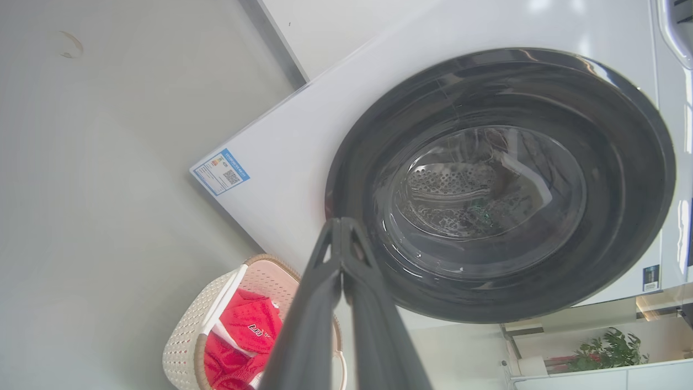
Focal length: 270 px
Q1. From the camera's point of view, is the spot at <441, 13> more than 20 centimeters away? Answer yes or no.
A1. yes

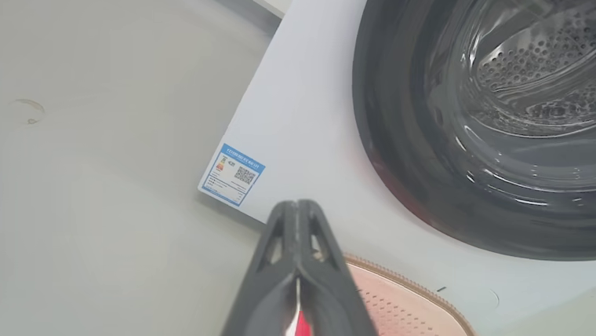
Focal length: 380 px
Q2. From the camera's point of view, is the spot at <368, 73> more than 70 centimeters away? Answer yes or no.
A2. no

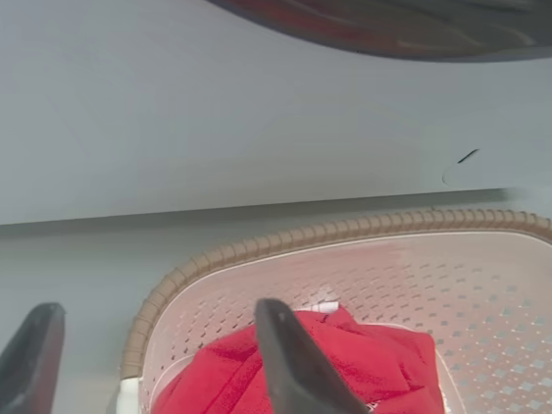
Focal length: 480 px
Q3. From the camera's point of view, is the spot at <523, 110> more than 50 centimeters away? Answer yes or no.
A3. no

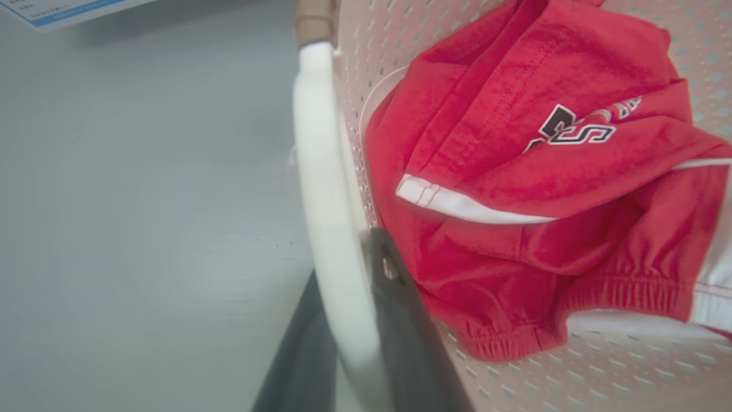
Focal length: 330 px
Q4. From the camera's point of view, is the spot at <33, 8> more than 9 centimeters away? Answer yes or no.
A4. yes

